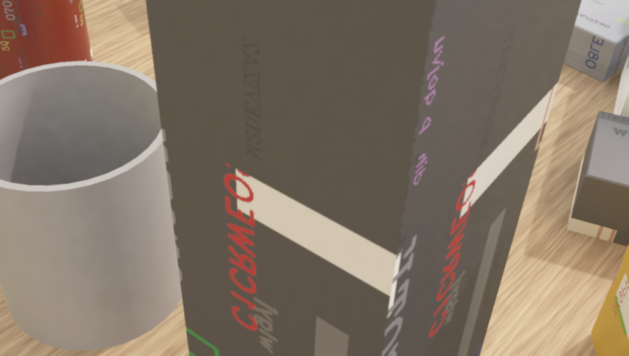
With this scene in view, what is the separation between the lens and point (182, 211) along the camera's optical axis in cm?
19.9

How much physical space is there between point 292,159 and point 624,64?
399 millimetres

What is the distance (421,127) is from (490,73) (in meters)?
0.028

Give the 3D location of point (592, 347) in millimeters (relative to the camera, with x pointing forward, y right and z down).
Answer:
(332, 119, 72)

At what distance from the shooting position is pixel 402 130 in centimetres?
13.7

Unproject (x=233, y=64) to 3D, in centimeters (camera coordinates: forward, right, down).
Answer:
(15.6, -1.6, -2.3)

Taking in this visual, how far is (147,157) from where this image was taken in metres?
0.280

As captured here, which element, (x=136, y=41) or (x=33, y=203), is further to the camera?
(x=136, y=41)

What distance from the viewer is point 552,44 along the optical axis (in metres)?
0.185

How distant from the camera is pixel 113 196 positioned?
27.6 centimetres

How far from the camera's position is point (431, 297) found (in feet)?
0.630

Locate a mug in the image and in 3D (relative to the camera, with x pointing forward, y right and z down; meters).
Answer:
[93, 230], at (0.281, -0.080, 0.019)

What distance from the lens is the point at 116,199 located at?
10.94 inches

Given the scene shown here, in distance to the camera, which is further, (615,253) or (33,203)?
(615,253)

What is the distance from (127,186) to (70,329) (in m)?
0.075

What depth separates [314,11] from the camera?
0.135m

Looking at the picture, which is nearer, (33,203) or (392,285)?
(392,285)

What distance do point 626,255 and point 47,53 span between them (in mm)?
302
